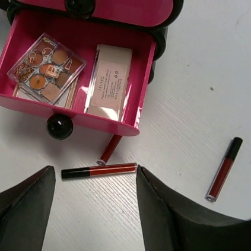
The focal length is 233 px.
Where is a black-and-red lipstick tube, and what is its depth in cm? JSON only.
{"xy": [111, 170], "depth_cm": 31.8}
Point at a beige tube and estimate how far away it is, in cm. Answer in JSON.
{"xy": [110, 83], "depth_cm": 28.5}
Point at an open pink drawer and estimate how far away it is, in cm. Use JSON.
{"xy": [70, 115], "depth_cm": 25.6}
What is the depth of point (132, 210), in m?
0.311
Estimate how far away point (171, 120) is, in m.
0.357
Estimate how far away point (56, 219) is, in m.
0.302
